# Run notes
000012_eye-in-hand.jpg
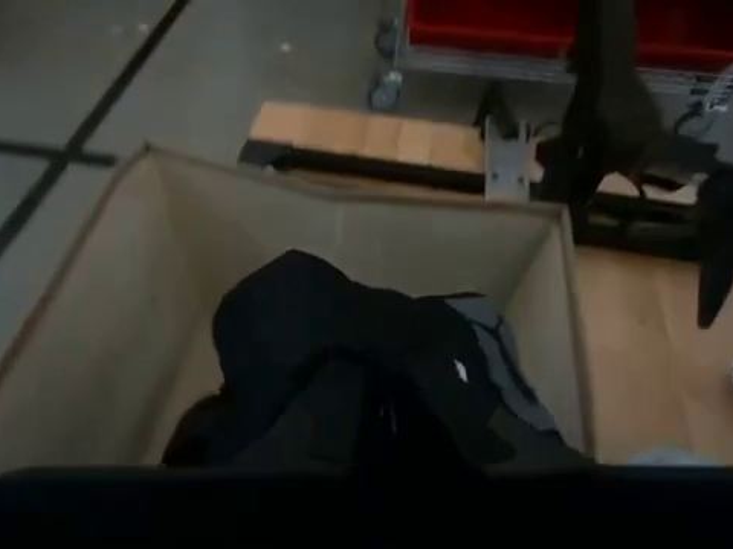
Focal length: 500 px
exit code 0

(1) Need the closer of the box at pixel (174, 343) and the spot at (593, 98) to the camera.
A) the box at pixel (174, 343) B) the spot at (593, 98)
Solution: A)
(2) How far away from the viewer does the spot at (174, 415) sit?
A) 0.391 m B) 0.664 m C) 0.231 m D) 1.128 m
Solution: A)
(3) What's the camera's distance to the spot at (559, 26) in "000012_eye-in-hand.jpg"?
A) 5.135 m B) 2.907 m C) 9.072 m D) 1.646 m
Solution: D)
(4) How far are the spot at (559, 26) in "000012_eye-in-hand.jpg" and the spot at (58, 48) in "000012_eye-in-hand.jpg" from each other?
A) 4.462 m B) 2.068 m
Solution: B)
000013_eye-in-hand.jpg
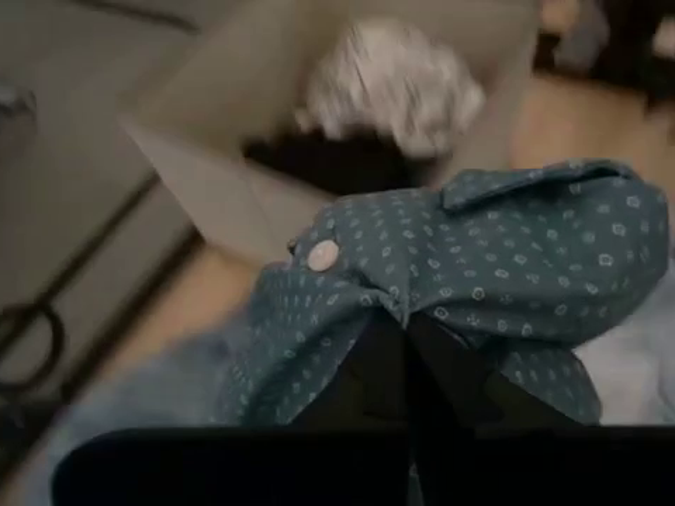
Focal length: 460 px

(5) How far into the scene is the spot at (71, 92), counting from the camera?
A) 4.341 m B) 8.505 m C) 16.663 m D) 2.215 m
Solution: D)
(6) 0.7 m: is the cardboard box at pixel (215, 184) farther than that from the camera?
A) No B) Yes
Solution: A)
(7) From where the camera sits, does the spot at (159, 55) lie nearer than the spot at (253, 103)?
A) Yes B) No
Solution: B)
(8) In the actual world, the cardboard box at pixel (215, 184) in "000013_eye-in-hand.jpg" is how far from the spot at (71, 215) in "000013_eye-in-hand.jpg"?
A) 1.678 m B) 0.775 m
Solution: A)
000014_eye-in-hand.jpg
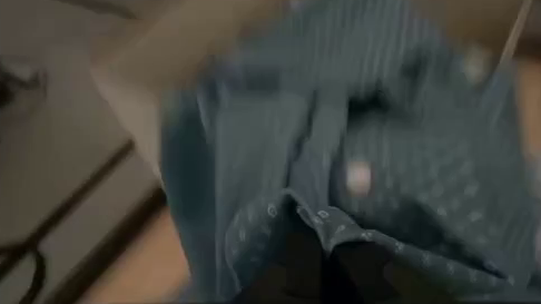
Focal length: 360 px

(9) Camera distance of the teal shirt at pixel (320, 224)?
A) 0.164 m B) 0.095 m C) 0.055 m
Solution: B)
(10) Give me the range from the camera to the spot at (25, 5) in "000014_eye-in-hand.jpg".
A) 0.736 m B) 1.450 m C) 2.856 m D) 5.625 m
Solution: C)
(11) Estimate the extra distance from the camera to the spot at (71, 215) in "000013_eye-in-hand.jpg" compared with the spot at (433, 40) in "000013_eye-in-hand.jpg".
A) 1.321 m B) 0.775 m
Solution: A)
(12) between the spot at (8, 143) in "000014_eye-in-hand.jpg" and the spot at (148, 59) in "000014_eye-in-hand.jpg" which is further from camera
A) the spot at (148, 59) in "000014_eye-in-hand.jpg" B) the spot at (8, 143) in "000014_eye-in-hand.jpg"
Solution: B)
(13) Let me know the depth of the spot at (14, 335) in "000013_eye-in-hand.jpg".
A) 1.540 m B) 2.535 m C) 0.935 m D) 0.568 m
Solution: A)
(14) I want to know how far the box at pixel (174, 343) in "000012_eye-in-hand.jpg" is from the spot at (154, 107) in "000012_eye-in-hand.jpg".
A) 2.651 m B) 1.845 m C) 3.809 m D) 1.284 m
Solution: B)
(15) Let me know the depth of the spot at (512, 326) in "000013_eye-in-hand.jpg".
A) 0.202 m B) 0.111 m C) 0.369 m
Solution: B)
